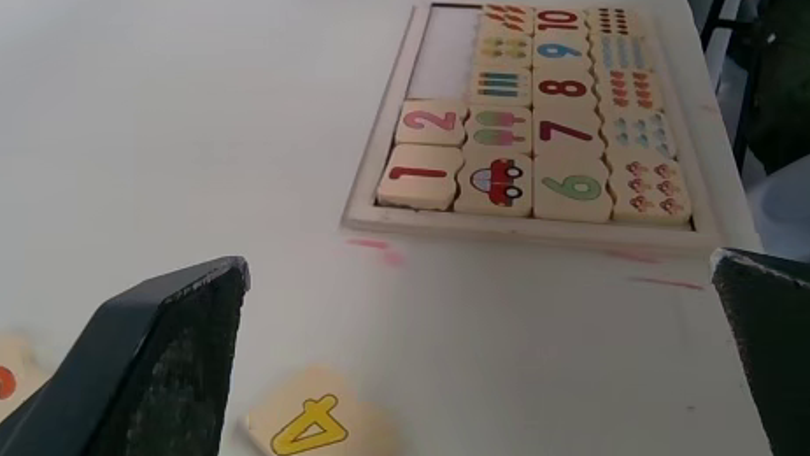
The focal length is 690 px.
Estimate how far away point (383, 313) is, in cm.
21.5
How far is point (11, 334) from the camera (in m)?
0.210
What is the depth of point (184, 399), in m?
0.077
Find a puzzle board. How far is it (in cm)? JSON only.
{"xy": [532, 121], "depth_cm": 28.8}
